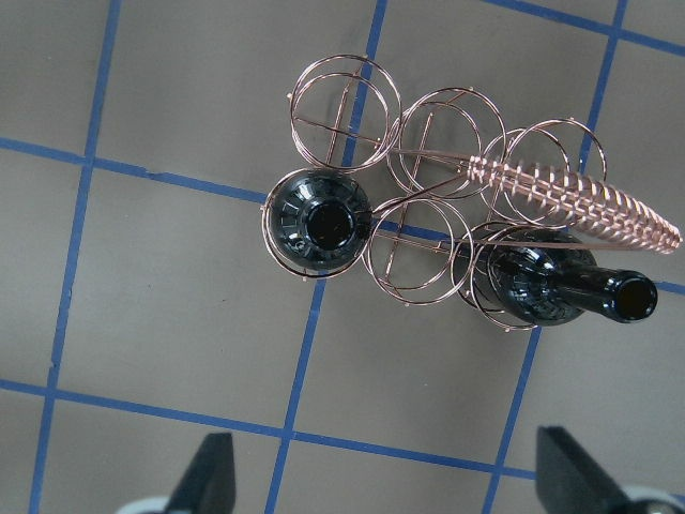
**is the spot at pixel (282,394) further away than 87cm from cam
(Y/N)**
N

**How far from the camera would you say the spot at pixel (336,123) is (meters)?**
0.49m

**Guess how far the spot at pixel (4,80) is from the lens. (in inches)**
18in

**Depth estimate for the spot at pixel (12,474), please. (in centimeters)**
51cm

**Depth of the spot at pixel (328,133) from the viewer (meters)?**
0.49m

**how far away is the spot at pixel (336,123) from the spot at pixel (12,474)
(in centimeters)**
49cm

